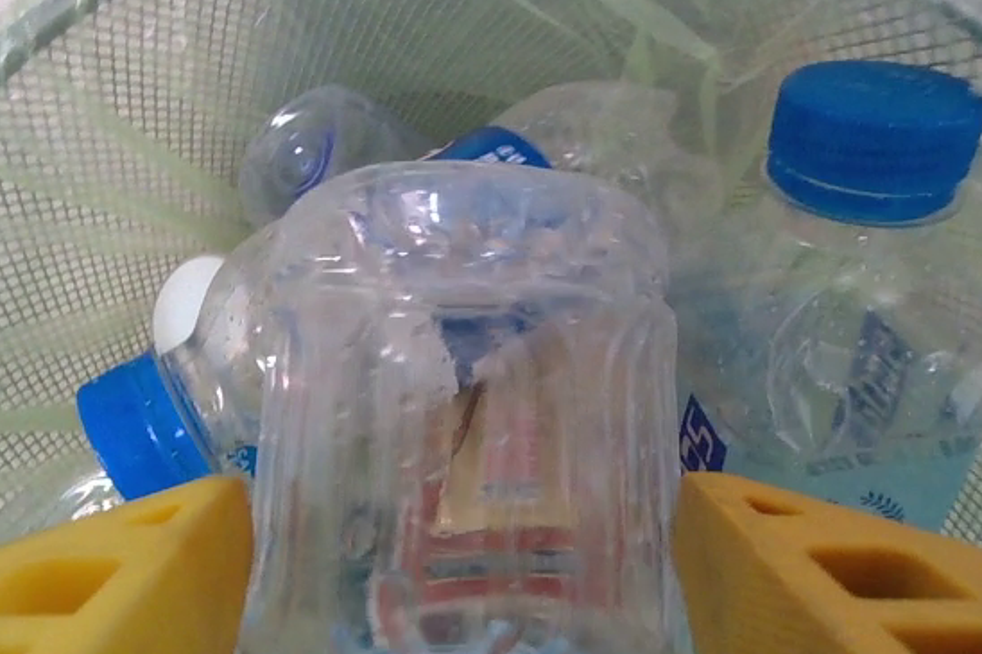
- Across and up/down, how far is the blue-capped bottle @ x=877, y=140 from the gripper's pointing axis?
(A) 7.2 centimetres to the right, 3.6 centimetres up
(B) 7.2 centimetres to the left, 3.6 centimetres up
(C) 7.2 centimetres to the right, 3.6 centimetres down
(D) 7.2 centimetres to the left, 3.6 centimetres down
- A
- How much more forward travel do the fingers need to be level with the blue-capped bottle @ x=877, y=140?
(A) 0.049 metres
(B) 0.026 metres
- A
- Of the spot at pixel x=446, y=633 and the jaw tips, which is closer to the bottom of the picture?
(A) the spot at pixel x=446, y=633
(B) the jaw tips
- A
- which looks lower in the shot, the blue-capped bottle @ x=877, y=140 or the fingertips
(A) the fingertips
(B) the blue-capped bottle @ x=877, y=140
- A
